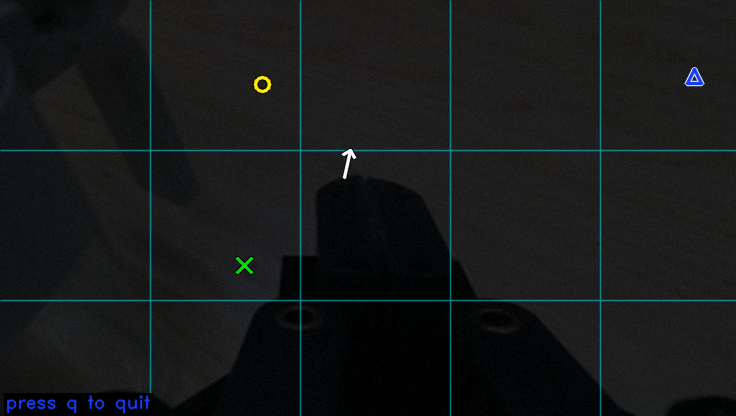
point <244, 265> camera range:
0.194 meters
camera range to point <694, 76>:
0.260 meters
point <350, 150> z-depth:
0.229 meters
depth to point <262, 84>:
0.255 meters
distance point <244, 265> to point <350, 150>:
0.065 meters
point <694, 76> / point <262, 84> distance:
0.186 meters
